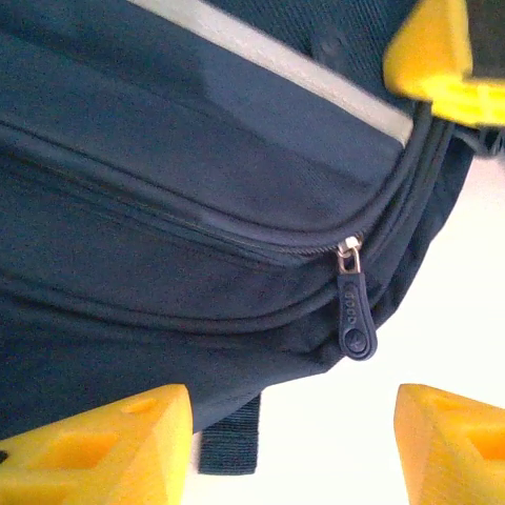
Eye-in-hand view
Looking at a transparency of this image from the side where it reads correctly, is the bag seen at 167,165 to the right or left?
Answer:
left
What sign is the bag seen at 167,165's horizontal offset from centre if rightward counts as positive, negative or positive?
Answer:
negative
